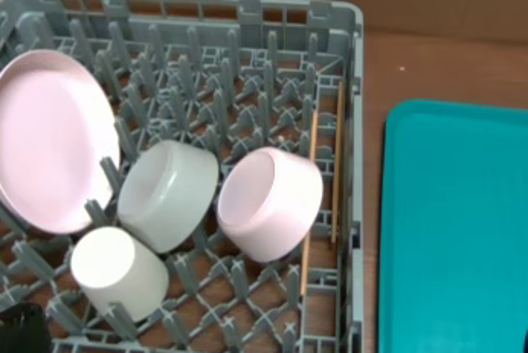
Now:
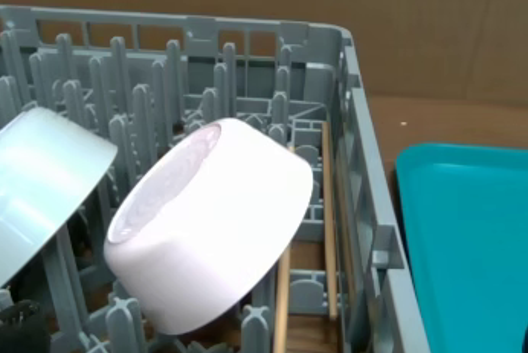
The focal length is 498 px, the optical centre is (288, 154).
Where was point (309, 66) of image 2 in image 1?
[331, 31]
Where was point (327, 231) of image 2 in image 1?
[334, 181]
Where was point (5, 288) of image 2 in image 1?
[177, 242]
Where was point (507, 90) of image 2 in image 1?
[492, 31]
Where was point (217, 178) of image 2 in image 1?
[275, 201]
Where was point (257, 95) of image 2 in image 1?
[292, 48]
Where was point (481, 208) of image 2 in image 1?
[438, 155]
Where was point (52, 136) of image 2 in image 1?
[188, 169]
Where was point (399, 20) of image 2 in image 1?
out of view
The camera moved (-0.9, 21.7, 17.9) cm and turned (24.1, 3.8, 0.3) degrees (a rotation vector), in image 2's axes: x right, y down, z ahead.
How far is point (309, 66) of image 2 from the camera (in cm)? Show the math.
In image 1: (331, 31)
Lens distortion: small
Without the rotation = (331, 31) rotated by (-24.1, -3.8, -0.3) degrees = (297, 244)
Shift in y = 244 - 66 = 178 px
Pixels from centre = 244 - 154 = 90 px
Depth = (focal length * move down - pixels from centre * move ahead) / shift = (498 * 21.7 - 90 * 17.9) / 178 = (10806.6 - 1611) / 178 = 9195.6 / 178 = 51.7 cm
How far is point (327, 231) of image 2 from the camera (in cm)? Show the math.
In image 1: (334, 181)
Lens distortion: small
Without the rotation = (334, 181) rotated by (-24.1, -3.8, -0.3) degrees = (305, 409)
Shift in y = 409 - 231 = 178 px
Pixels from centre = 409 - 154 = 255 px
Depth = (focal length * move down - pixels from centre * move ahead) / shift = (498 * 21.7 - 255 * 17.9) / 178 = (10806.6 - 4564.5) / 178 = 6242.1 / 178 = 35.1 cm
